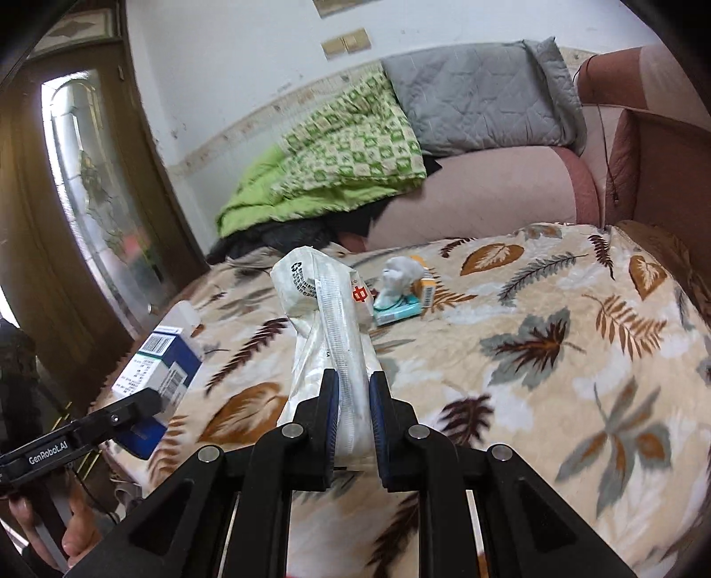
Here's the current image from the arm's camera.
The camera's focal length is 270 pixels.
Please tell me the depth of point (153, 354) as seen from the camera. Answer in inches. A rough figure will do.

I'd estimate 7 inches.

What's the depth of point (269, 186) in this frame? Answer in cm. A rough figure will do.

79 centimeters or so.

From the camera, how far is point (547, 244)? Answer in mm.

Roughly 482 millimeters.

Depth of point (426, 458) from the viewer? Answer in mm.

Close to 67 millimeters.

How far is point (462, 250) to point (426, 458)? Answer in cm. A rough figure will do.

Around 58 centimeters, point to point.

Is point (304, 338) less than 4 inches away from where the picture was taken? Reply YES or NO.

NO

